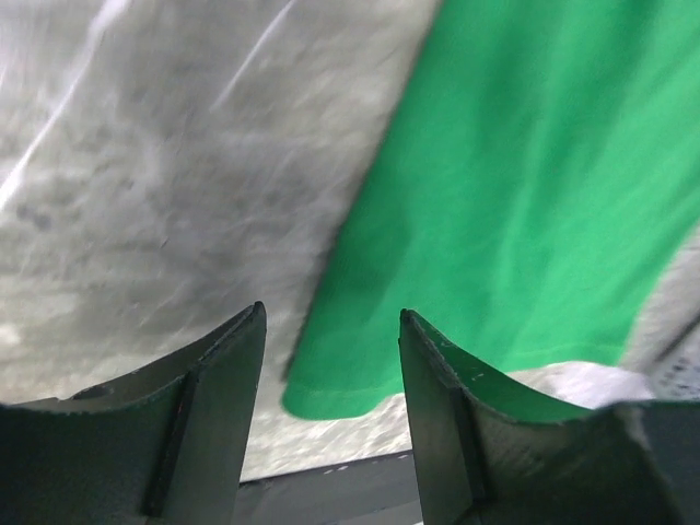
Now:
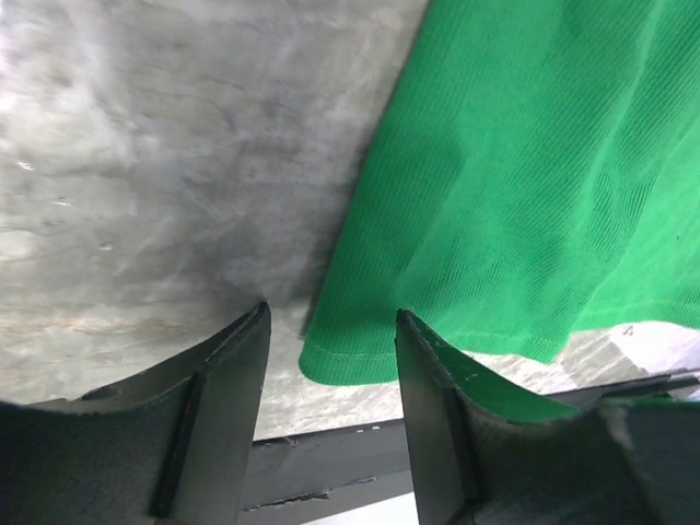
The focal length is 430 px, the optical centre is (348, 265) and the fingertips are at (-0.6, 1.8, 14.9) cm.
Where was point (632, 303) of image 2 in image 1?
[556, 346]
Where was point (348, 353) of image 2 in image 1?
[325, 391]
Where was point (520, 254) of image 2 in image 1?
[460, 305]
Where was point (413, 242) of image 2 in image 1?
[376, 298]
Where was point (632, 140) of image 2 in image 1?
[537, 217]
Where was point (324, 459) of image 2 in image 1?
[294, 502]
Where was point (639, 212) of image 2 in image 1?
[546, 270]
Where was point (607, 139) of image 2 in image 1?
[518, 218]
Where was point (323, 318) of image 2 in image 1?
[302, 362]
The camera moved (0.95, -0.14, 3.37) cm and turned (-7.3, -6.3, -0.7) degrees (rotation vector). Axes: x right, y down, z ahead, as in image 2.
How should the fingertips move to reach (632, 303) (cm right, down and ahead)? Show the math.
Same point in image 1: (556, 346)
Lens distortion: small, but the shift is too small to rely on once the turn is undone
Estimated depth ~ 25.0 cm
Right of the camera ~ 16.8 cm
Down from the camera ~ 2.3 cm
From the fingertips = (right, down, depth) - fingertips = (16.8, 2.3, 25.0) - (-0.6, 1.8, 14.9) = (17.4, 0.5, 10.1) cm
Between the fingers? no
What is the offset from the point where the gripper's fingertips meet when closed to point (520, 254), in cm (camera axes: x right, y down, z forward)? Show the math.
Same point in image 1: (460, 305)
Lens distortion: small
With the camera's turn undone = (460, 305) rotated by (7.3, 6.3, 0.7) degrees = (511, 252)
Parallax in x = 511 - 520 = -9 px, too small to triangulate
Estimated depth ~ 17.1 cm
Right of the camera = (x - centre x) * depth / focal length = (520 - 348) * 17.1 / 430 = 6.8 cm
Down from the camera = (y - centre y) * depth / focal length = (254 - 265) * 17.1 / 430 = -0.4 cm
From the fingertips = (right, down, depth) - fingertips = (6.8, -0.4, 17.1) - (-0.6, 1.8, 14.9) = (7.4, -2.2, 2.2) cm
Between the fingers? no
